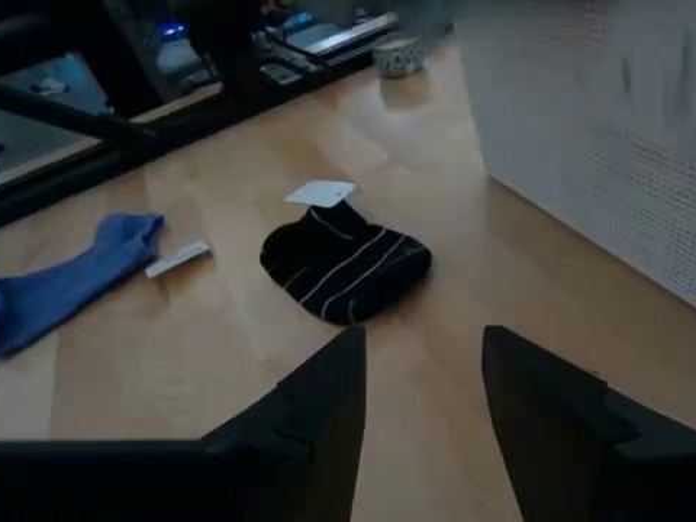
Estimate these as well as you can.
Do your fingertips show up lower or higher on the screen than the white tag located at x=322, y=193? lower
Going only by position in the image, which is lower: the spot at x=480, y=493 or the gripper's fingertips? the spot at x=480, y=493
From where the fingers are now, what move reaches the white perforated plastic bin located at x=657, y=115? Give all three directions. 10.4cm right, 4.5cm up and 10.6cm forward
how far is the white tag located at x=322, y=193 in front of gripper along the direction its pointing approx. 26.3cm
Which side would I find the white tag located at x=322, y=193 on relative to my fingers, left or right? left
